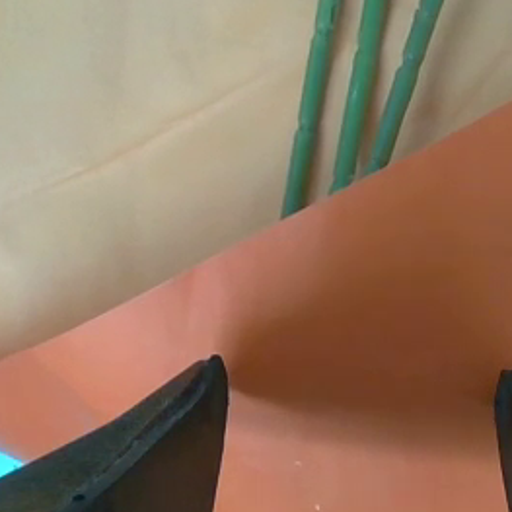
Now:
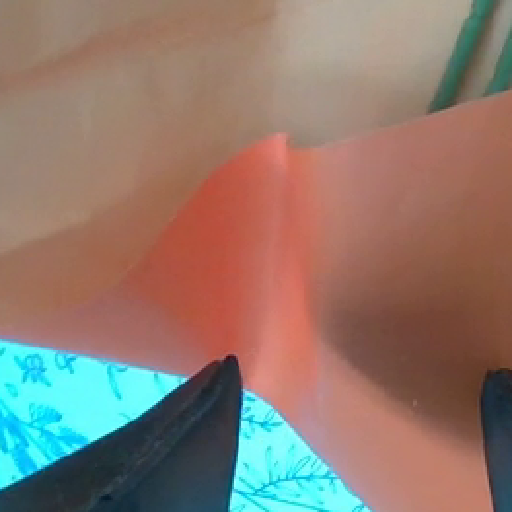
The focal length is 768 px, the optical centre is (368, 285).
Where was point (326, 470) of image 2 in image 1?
out of view
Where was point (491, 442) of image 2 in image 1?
on the gripper
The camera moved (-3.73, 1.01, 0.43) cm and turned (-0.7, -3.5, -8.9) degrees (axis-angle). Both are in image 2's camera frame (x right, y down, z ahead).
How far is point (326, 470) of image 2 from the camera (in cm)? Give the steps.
Match in image 1: out of view, so can't triangulate
Depth ≈ 22.2 cm
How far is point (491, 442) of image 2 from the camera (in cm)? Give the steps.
Match in image 1: it moves with the camera, so can't triangulate
Depth ≈ 14.1 cm
